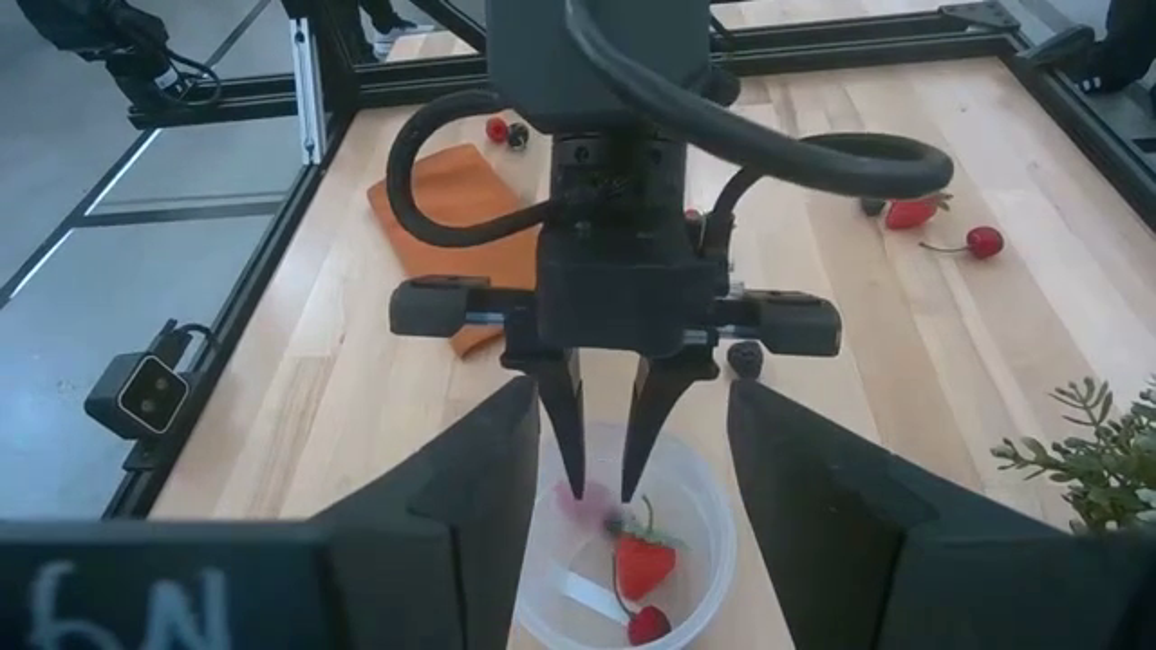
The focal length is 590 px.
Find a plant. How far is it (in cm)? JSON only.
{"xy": [1102, 463], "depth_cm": 19.5}
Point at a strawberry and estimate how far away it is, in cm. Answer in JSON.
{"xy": [909, 213], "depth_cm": 45.8}
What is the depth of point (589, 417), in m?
0.39
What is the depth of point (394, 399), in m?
0.42
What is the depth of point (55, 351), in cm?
162.2
